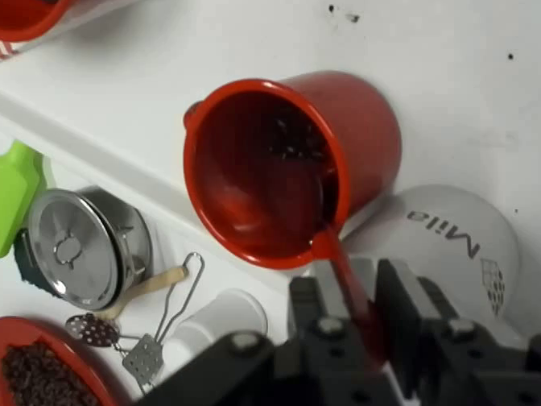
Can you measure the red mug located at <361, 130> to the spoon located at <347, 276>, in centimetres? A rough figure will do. 12 centimetres.
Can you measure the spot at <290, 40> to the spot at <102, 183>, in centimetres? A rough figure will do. 17 centimetres.
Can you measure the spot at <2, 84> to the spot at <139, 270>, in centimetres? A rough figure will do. 19 centimetres.
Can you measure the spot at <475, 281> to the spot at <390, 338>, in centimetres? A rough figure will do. 10 centimetres.
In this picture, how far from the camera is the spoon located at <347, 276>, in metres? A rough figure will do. 0.16 metres.
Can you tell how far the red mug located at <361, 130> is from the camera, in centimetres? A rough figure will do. 26 centimetres.
